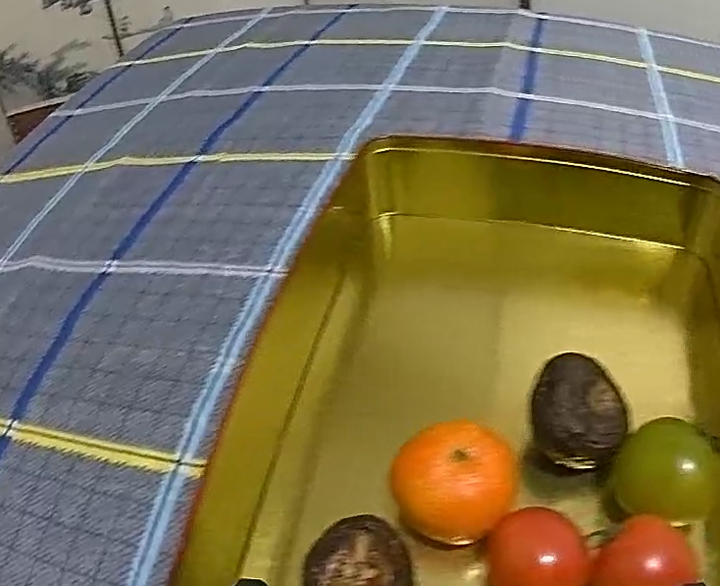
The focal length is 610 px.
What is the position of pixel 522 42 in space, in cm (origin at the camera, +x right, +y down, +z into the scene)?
(13.6, -23.6, 50.8)

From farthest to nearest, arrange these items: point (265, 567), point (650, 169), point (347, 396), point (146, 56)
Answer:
1. point (146, 56)
2. point (650, 169)
3. point (347, 396)
4. point (265, 567)

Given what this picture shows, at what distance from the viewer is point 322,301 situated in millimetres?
254

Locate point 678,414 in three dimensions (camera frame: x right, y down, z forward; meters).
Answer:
(0.124, 0.044, 0.208)

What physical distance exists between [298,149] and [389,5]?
333 millimetres

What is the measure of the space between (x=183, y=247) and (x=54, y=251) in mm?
99

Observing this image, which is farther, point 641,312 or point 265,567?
point 641,312

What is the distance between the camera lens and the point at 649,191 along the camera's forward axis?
26.2 centimetres

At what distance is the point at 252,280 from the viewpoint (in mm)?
295

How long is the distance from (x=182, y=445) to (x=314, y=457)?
0.06m

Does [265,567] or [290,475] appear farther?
[290,475]

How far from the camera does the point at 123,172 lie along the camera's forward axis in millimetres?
407

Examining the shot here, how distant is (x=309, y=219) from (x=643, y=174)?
17.3 centimetres

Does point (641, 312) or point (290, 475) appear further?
point (641, 312)

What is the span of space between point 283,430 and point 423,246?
0.390ft

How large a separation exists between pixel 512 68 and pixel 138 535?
1.397 ft

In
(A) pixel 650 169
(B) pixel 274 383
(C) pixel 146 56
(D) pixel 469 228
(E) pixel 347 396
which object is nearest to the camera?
(B) pixel 274 383

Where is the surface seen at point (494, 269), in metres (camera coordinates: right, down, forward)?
(0.062, -0.012, 0.277)

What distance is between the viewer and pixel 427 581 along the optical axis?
0.18 m

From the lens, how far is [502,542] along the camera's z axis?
160 millimetres

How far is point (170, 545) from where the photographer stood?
7.79 inches

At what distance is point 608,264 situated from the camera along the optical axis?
0.27 metres

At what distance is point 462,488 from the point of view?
6.60 inches
